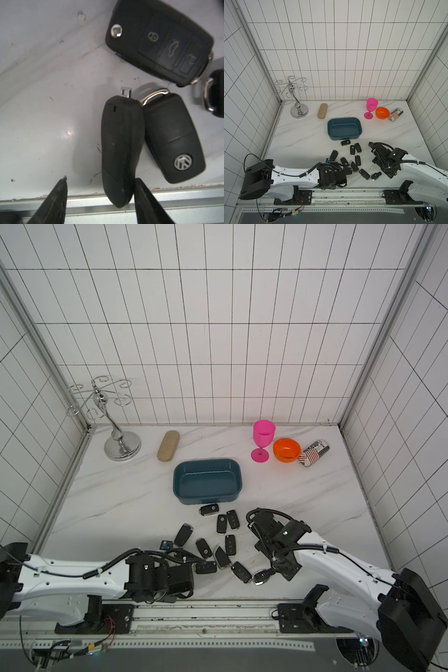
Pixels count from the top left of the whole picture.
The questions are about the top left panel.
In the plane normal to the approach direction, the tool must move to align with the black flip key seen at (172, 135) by 0.053m right and 0.036m up.
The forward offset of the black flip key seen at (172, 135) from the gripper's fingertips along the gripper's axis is 0.007m.
